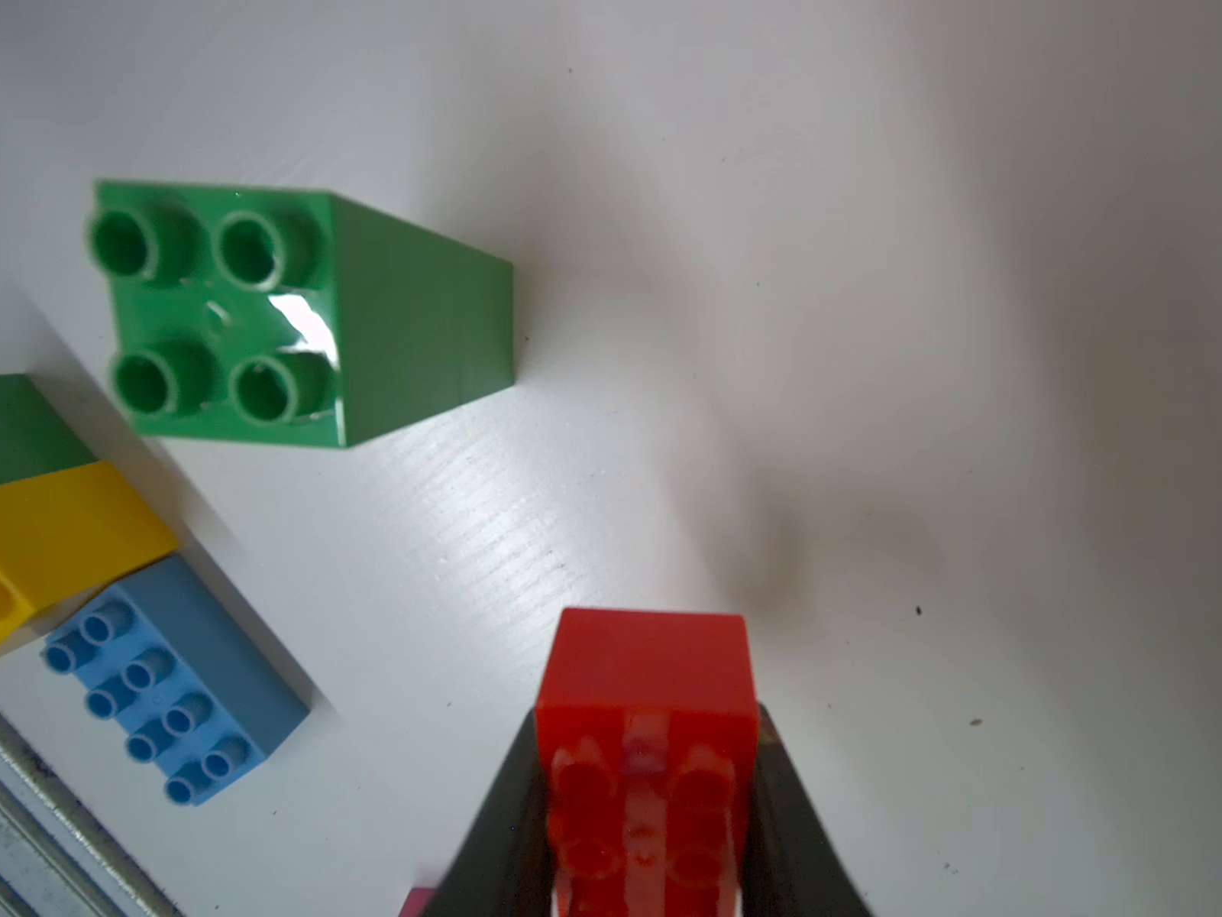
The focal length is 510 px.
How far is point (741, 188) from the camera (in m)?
0.13
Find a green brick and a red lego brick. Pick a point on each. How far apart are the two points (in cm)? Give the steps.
Green brick: at (311, 322), depth: about 7.1 cm
Red lego brick: at (648, 698), depth: about 7.7 cm
Difference in the image plane: about 6.9 cm
Depth difference = 7.7 - 7.1 = 0.6 cm
Straight-line distance = sqrt(difference in the image plane^2 + depth difference^2) = sqrt(6.9^2 + 0.6^2) = 6.9 cm
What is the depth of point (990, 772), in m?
0.17
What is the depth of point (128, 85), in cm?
12.9
